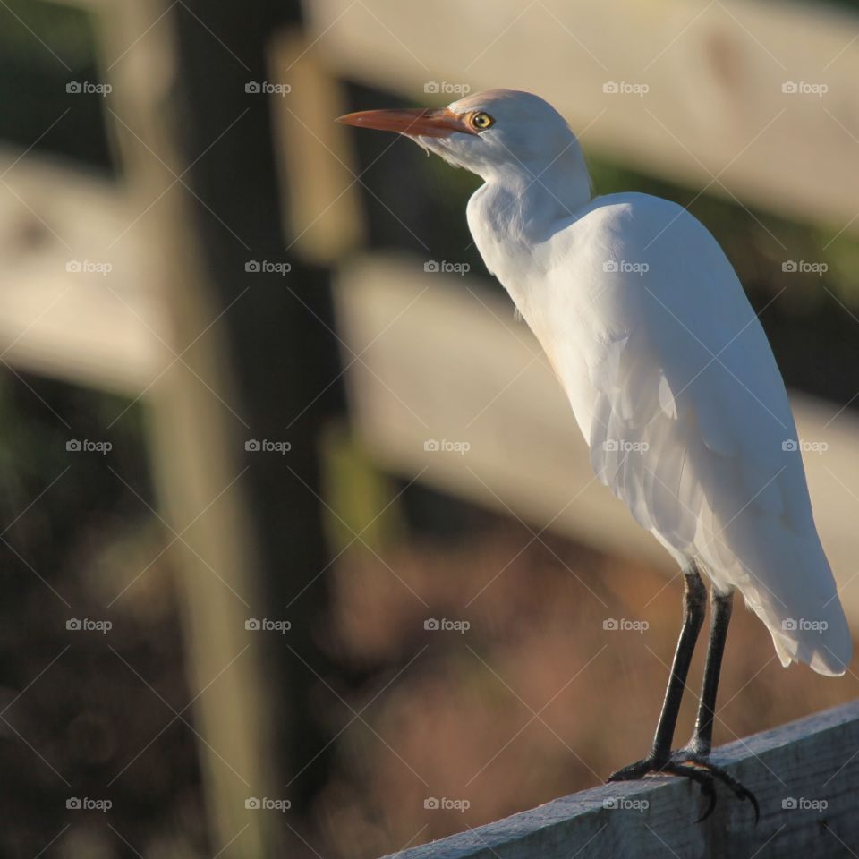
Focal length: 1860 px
The bird at (654, 390) lies at roughly 35 in from the camera.
